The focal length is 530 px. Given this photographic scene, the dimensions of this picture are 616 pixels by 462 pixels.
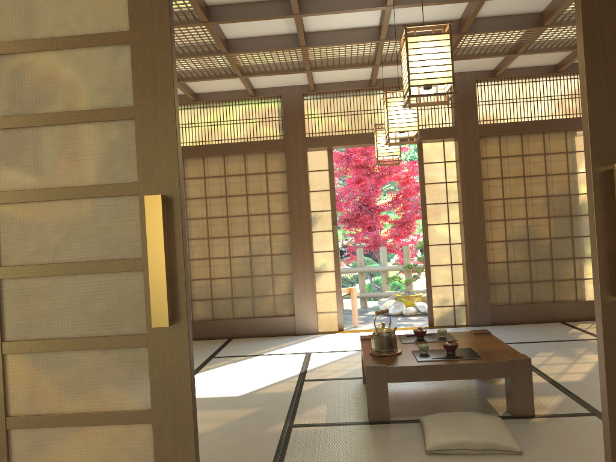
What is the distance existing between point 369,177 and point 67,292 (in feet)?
26.5

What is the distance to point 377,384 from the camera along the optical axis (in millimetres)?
3281

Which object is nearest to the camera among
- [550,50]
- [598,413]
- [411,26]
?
[411,26]

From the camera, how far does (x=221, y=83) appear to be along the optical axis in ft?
20.1

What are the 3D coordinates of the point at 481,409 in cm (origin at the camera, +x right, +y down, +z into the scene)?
(110, 114, 339)

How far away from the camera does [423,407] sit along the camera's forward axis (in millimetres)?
3506

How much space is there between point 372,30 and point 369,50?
0.41m

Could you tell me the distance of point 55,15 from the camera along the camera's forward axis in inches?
50.5

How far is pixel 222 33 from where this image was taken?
4726 mm

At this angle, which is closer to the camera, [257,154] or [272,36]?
[272,36]

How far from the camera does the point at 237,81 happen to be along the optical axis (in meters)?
6.11

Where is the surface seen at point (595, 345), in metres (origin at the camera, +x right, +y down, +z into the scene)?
(2.66, 1.06, 4.93)

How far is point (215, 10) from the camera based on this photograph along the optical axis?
13.8 feet

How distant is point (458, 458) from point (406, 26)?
216 centimetres

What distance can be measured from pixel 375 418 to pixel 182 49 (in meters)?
3.59

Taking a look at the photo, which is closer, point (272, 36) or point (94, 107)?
point (94, 107)

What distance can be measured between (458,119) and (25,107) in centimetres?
565

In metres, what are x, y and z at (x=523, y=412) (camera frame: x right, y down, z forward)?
(1.30, 1.10, 3.22)

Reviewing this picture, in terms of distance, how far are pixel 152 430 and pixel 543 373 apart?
12.0 ft

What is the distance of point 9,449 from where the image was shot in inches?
50.5

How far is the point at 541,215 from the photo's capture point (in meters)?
6.30

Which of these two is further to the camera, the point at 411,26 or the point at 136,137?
the point at 411,26

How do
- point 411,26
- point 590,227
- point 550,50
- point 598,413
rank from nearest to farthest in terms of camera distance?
1. point 590,227
2. point 411,26
3. point 598,413
4. point 550,50
